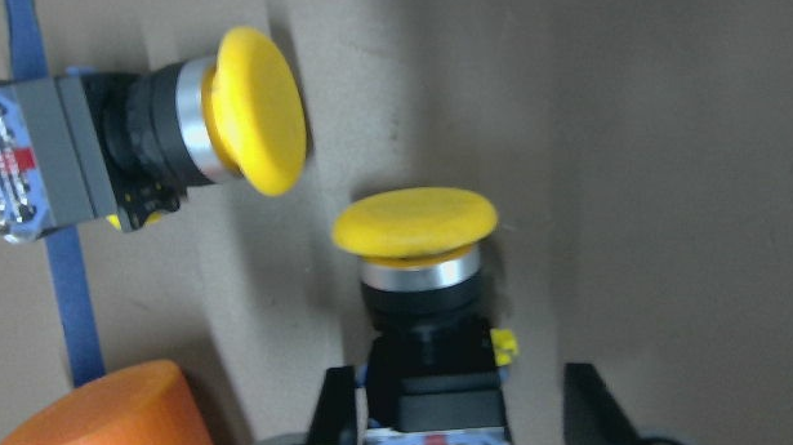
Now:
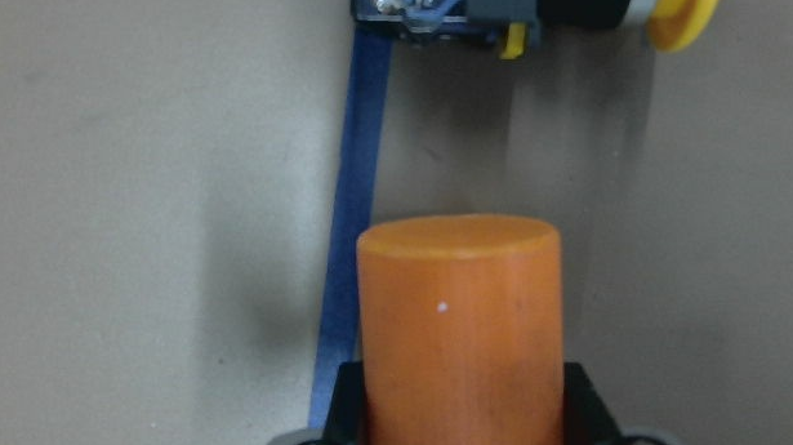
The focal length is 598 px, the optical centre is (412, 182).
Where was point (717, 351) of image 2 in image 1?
hidden
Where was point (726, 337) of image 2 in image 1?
hidden
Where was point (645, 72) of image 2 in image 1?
[313, 188]
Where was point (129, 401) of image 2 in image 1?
out of view
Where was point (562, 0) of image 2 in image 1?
[151, 177]
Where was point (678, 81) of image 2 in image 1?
[348, 189]
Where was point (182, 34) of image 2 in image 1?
out of view
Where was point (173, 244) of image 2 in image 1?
out of view
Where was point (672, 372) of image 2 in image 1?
out of view
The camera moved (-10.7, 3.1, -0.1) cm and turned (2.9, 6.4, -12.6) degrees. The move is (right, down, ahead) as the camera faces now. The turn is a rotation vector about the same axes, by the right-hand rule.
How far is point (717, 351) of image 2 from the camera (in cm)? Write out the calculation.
In image 1: hidden, so can't triangulate
Depth by eye ~ 16.7 cm
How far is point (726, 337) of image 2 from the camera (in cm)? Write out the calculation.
In image 1: hidden, so can't triangulate
Depth by eye ~ 16.7 cm
